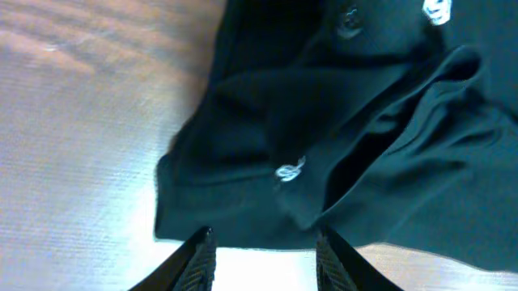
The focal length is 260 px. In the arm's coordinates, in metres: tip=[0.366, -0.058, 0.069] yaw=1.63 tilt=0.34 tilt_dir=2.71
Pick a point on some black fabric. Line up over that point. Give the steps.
Black fabric: pixel (387, 103)
Going straight down, the gripper lands at: (242, 187)
Offset right in the image ≈ 0.078 m
Offset up in the image ≈ 0.049 m
Image right, in the arm's axes = (cos(yaw), sin(yaw)) = (cos(1.63), sin(1.63)) = (-0.059, 0.998)
Image up, in the arm's axes = (-sin(yaw), cos(yaw)) = (-0.998, -0.059)
Move = offset right × image right + offset up × image up = 0.078 × (-0.059, 0.998) + 0.049 × (-0.998, -0.059) = (-0.054, 0.075) m
New position = tip + move = (0.366, -0.058) + (-0.054, 0.075) = (0.312, 0.017) m
Length of the move = √((-0.054)² + 0.075²) = 0.092 m
Already lined up (within 0.02 m)? 0.092 ≥ 0.02, so no
